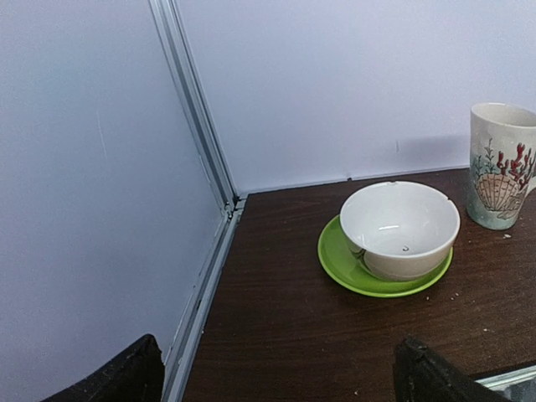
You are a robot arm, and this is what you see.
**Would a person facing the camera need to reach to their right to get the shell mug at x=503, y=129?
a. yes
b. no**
b.

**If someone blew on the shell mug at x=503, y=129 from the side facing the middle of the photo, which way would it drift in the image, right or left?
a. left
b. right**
b.

